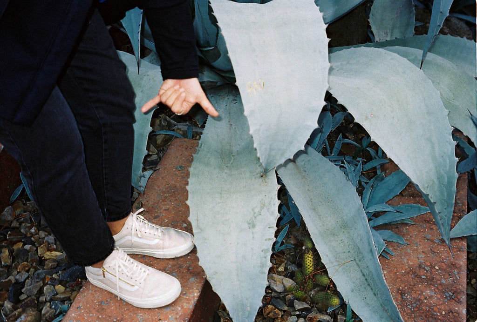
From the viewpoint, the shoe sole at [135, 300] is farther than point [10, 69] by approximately 34 centimetres.
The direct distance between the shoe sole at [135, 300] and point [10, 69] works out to 71 centimetres.
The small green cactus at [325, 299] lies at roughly 188 centimetres from the camera.
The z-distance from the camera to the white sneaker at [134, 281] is 182 centimetres.
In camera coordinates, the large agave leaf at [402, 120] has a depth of 169 centimetres.
